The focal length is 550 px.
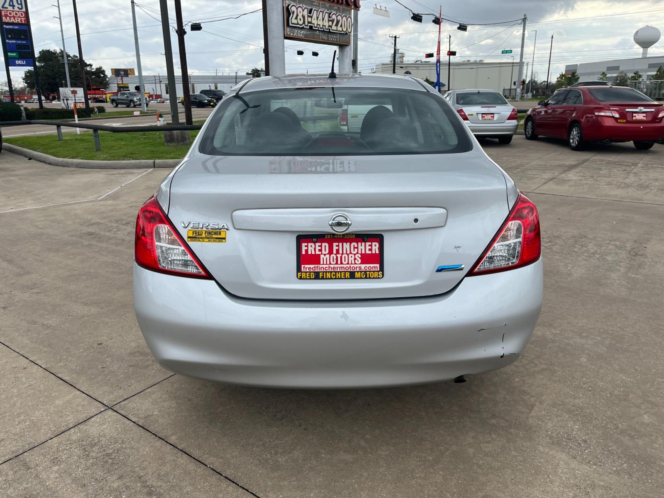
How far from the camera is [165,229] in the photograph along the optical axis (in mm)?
2271

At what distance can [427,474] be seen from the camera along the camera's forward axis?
91.0 inches

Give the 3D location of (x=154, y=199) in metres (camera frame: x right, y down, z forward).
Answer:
(-0.78, -0.22, 2.41)

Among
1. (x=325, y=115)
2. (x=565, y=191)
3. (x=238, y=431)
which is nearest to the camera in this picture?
(x=238, y=431)

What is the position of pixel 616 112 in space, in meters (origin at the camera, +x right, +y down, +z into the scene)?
(6.14, -2.95, 11.78)

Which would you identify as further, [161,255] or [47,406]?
[47,406]

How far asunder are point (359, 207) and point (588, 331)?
2.30 meters

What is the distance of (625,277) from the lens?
184 inches

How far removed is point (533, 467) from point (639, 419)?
0.71 metres

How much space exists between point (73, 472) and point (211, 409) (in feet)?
2.29

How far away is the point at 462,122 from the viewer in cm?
313

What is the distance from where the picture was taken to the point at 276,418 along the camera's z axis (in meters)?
2.75

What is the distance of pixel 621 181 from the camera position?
29.6 ft

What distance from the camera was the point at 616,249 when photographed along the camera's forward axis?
547cm

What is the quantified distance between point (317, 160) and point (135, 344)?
6.25 feet

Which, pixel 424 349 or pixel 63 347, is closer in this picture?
pixel 424 349

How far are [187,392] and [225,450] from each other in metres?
0.60

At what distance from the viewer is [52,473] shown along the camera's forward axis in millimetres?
2342

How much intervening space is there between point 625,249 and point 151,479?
4.94 metres

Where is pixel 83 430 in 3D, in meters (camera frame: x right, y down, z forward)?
(-1.20, 0.87, 2.63)

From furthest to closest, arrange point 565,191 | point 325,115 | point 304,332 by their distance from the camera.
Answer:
point 565,191 → point 325,115 → point 304,332

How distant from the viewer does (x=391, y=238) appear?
217 cm
